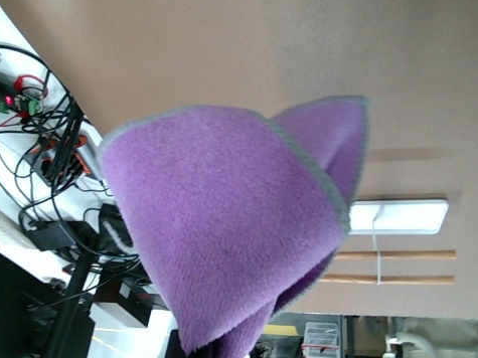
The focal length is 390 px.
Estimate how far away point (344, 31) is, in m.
0.41
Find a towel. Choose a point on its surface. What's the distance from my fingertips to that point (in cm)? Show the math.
Where the fingertips would meet: at (192, 348), depth ≈ 16.4 cm
Towel: at (233, 197), depth ≈ 15.2 cm
Forward = object depth − fingertip depth = 15.2 − 16.4 = -1.2 cm
Right of the fingertips ≈ 1.7 cm
Down from the fingertips ≈ -6.3 cm
Distance = √(forward² + right² + down²) = √((-1.2)² + 1.7² + (-6.3)²) = 6.6 cm
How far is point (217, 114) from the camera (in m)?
0.17
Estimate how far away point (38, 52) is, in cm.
50.1
